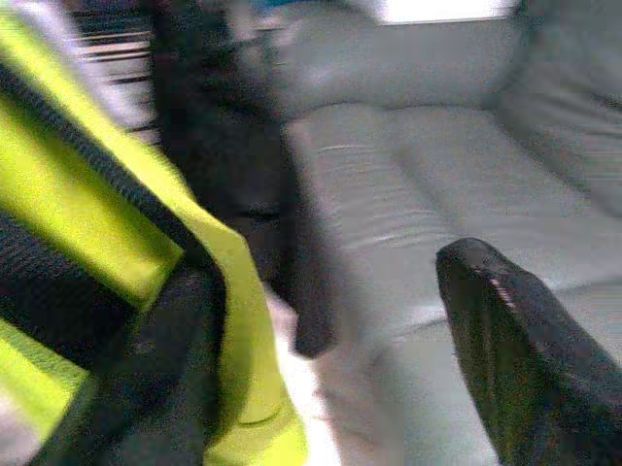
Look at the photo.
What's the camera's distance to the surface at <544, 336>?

It's roughly 6.1 cm from the lens.

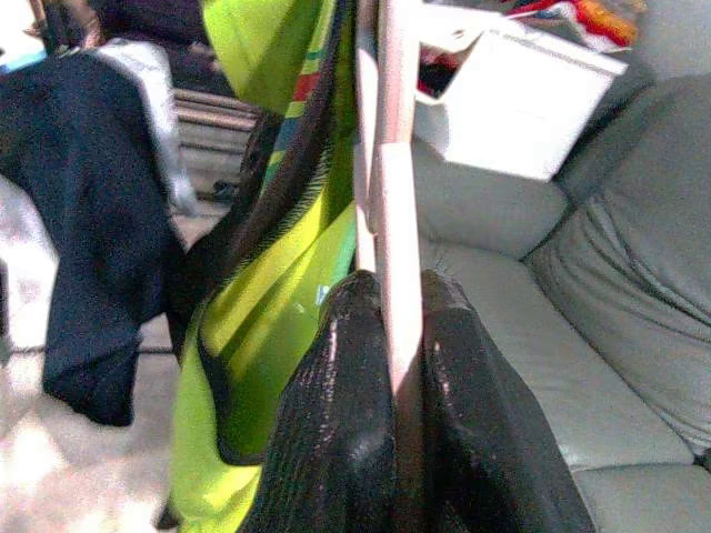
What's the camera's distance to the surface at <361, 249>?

It's roughly 11.0 cm from the lens.

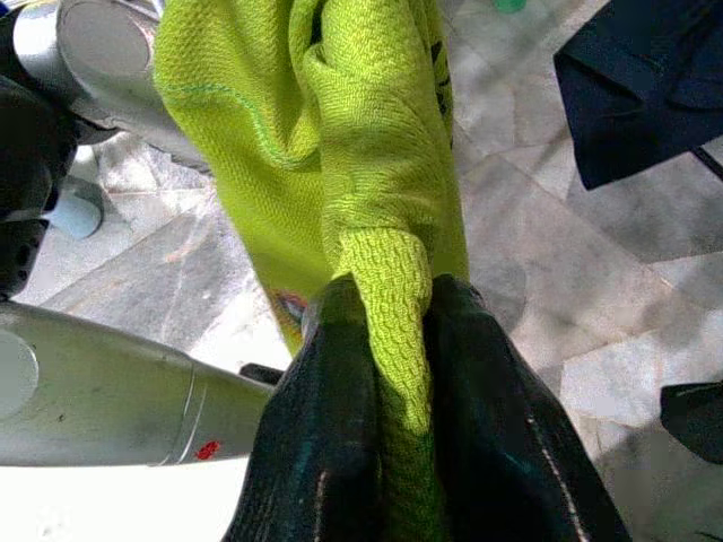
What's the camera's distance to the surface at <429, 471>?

It's roughly 6.1 cm from the lens.

